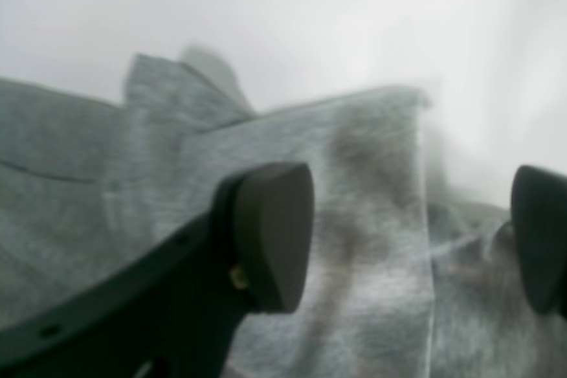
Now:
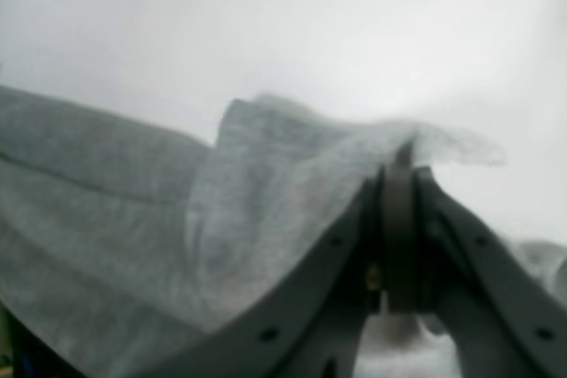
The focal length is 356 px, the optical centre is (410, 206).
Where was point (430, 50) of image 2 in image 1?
[366, 23]
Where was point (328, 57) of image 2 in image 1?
[261, 30]
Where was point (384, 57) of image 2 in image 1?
[319, 31]
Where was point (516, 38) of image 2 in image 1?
[452, 10]
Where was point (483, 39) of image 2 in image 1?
[419, 11]
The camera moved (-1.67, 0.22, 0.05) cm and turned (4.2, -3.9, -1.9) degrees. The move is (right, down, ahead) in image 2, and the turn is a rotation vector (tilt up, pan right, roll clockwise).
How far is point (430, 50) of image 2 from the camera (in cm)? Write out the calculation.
In image 1: (366, 23)
Lens distortion: small
Without the rotation = (366, 23) rotated by (-4.2, 3.9, 1.9) degrees = (397, 55)
Disparity in x = 397 − 430 = -33 px
Pixels from centre = 397 − 410 = -13 px
Depth = (focal length × move right − pixels from centre × move ahead) / disparity = (356 × (-1.67) − (-13) × 0.05) / (-33) = (-594.52 − (-0.65)) / (-33) = -593.87 / (-33) = 18.0 cm
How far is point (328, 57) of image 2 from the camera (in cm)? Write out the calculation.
In image 1: (261, 30)
Lens distortion: small
Without the rotation = (261, 30) rotated by (-4.2, 3.9, 1.9) degrees = (298, 61)
Disparity in x = 298 − 328 = -30 px
Pixels from centre = 298 − 410 = -112 px
Depth = (focal length × move right − pixels from centre × move ahead) / disparity = (356 × (-1.67) − (-112) × 0.05) / (-30) = (-594.52 − (-5.6)) / (-30) = -588.92 / (-30) = 19.6 cm
